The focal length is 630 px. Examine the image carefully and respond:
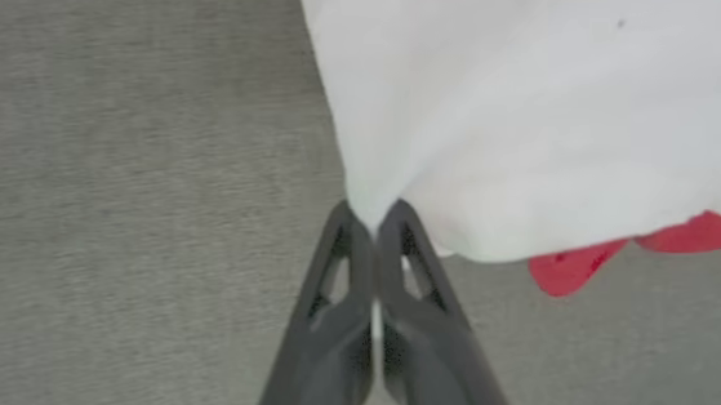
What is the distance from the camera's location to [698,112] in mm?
148

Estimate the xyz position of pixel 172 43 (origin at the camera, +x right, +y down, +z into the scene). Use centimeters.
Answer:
(-5.8, -4.9, 19.3)

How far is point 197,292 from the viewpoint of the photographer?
0.685 ft

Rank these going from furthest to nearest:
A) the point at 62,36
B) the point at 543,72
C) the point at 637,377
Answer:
the point at 637,377 → the point at 62,36 → the point at 543,72

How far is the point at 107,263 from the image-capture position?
0.658 ft

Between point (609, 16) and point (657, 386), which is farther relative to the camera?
point (657, 386)

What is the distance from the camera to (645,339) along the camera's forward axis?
261 millimetres

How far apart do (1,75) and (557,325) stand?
21.1 cm

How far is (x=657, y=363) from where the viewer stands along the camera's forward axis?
0.871ft

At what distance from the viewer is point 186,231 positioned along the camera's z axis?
8.03 inches

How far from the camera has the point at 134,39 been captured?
0.627 feet

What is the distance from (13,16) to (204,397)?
0.134m

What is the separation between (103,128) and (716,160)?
17.0 centimetres

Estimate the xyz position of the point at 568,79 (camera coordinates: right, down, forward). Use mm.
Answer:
(46, -27, 138)

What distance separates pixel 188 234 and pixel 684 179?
14.4 cm

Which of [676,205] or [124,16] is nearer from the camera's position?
[676,205]

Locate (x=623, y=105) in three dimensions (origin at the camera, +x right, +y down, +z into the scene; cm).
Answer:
(6.1, -2.2, 14.3)

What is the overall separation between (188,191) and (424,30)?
0.100 metres

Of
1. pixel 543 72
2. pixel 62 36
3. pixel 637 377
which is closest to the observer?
pixel 543 72

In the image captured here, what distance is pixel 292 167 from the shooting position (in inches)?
8.16

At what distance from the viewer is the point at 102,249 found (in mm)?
199

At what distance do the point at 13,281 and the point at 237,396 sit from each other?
8.0 cm

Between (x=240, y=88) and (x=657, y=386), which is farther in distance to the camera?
(x=657, y=386)
